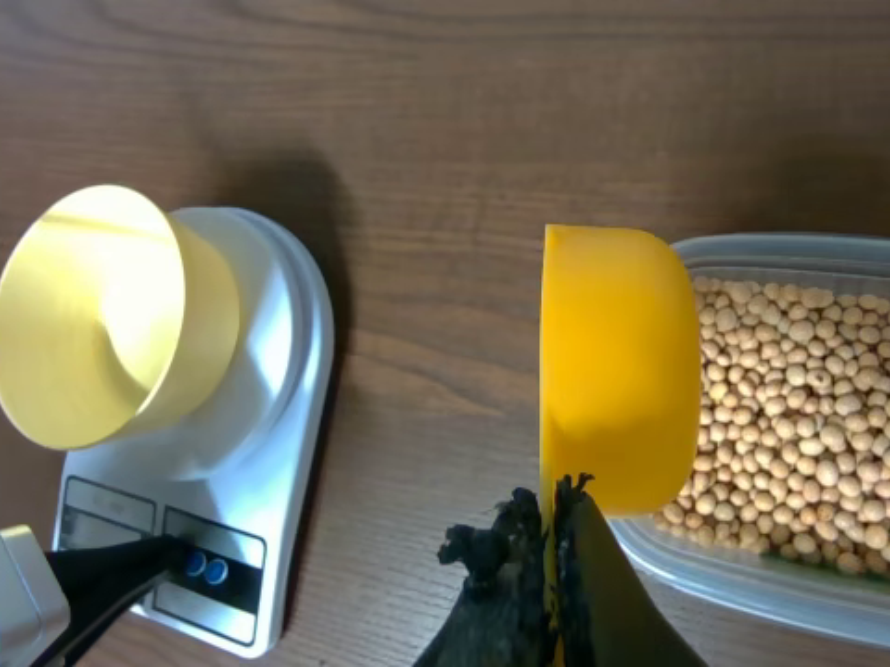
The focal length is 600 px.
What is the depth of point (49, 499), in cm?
36.5
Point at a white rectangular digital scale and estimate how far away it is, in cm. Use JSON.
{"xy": [275, 436], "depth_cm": 29.7}
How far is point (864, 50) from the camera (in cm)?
26.4
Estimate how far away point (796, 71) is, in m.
0.27
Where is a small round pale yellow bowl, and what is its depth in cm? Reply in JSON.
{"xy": [101, 317], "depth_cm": 31.6}
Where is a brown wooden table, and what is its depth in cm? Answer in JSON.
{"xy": [497, 93], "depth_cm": 31.6}
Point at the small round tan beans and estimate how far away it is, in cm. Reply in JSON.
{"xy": [889, 427], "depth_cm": 19.3}
